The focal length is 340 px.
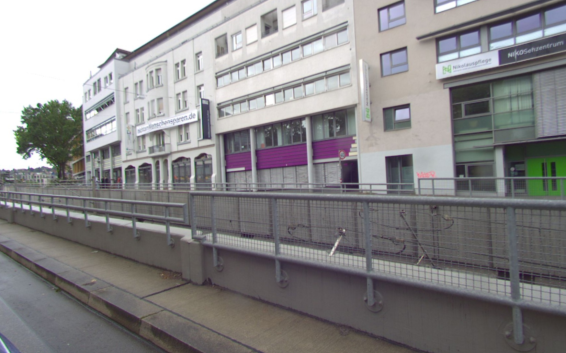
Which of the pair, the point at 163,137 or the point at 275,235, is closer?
the point at 275,235

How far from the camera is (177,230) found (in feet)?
62.5

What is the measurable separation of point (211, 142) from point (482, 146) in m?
24.0

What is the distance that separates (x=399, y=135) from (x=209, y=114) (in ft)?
65.1

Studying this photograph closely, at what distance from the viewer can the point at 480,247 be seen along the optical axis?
9.38 m

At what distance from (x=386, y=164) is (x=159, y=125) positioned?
27627 millimetres

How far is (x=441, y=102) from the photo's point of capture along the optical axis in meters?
21.1

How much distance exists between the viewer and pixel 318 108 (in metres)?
26.5

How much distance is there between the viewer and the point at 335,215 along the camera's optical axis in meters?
12.3

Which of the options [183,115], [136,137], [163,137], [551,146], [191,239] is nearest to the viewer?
[191,239]

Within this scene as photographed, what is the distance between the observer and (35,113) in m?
69.7

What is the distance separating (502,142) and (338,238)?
13331mm

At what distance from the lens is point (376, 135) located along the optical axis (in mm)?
23585

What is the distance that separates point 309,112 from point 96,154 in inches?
1802

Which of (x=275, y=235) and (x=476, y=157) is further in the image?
(x=476, y=157)

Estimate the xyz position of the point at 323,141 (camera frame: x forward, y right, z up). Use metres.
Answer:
(27.28, 3.17, 2.68)

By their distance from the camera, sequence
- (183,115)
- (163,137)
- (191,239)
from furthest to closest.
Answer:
1. (163,137)
2. (183,115)
3. (191,239)

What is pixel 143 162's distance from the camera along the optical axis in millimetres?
43794

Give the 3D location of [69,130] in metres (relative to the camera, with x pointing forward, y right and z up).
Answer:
(69.06, -43.49, 9.10)

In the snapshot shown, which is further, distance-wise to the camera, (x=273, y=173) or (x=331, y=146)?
(x=273, y=173)

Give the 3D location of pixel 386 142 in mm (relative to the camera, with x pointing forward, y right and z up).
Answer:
(23187, 6929, 2201)

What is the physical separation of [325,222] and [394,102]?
13.4 metres

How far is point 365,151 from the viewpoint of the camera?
2407 cm
